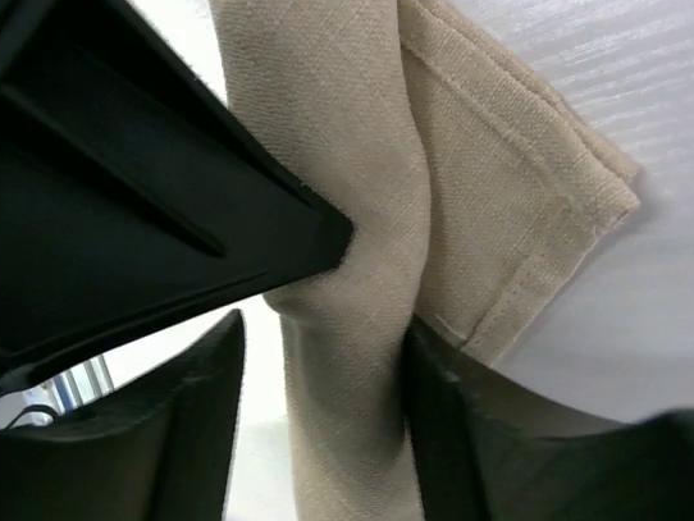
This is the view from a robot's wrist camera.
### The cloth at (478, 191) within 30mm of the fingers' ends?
No.

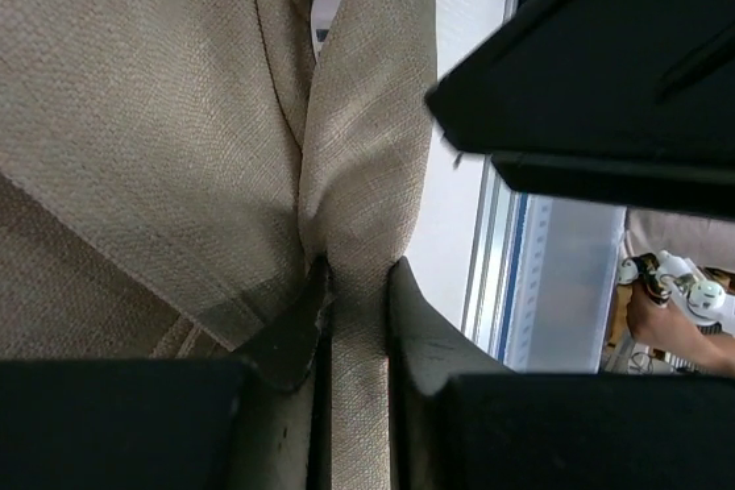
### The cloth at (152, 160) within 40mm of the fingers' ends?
No.

